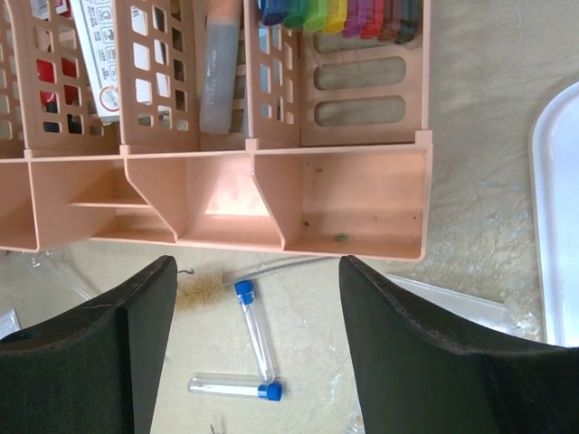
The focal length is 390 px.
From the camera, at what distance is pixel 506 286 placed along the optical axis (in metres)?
0.251

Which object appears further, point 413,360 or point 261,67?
point 261,67

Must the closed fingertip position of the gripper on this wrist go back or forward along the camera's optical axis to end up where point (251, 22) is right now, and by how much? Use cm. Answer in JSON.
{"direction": "forward", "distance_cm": 4.1}

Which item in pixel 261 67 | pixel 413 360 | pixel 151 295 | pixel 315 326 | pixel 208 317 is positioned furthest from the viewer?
pixel 208 317

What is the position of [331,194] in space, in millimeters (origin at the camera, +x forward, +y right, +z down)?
(274, 28, -15)

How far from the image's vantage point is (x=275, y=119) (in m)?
0.223

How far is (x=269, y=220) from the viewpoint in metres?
0.266

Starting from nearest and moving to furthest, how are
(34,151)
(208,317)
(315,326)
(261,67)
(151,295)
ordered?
1. (151,295)
2. (261,67)
3. (34,151)
4. (315,326)
5. (208,317)

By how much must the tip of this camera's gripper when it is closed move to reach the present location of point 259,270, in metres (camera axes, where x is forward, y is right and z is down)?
(0.150, -0.011, 0.023)

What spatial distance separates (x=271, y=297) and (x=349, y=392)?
0.091 meters

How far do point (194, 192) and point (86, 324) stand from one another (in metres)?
0.206

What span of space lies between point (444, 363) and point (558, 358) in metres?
0.023

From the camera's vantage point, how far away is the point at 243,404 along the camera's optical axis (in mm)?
323

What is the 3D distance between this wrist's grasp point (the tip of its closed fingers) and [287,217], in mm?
103

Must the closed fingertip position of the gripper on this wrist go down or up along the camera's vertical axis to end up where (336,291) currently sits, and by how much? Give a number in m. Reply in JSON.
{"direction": "down", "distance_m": 0.036}

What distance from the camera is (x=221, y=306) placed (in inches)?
12.46

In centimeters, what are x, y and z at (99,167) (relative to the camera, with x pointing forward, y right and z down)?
(29.9, -15.0, -3.9)

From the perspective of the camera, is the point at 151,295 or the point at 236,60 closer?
the point at 151,295

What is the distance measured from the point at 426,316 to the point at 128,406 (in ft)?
0.243

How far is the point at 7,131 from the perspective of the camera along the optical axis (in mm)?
308

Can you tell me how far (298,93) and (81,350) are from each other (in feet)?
0.748

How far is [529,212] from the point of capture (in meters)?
0.242

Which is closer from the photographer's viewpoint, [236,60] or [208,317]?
[236,60]

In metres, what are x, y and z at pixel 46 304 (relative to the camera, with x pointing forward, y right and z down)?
(0.380, -0.248, 0.089)

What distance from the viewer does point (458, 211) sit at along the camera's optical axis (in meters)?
0.254

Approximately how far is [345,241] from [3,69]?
0.303 metres

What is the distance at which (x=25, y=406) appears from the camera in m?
0.054
